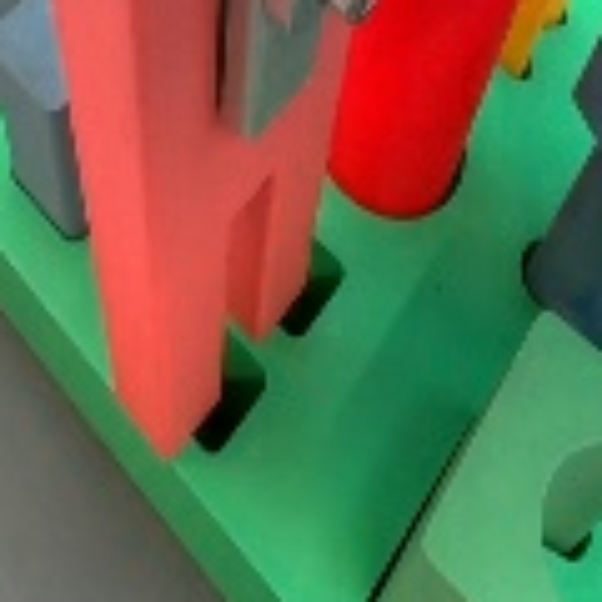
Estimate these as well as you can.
Of the point at (539,278) and the point at (147,253), the one farther from the camera is the point at (539,278).
The point at (539,278) and the point at (258,544) sit about 4.3 inches from each other.
The distance from the point at (589,484) to the point at (298,479) is 2.9 inches.
Measured in 3D, the distance from the point at (158,313) to the point at (594,107) is 4.7 inches.
From where the picture was taken, the point at (158,313) is about 6.7 inches away.
The depth at the point at (258,544) is 8.9 inches.
The distance from the camera to the point at (594,107) comes out to 8.4 inches.
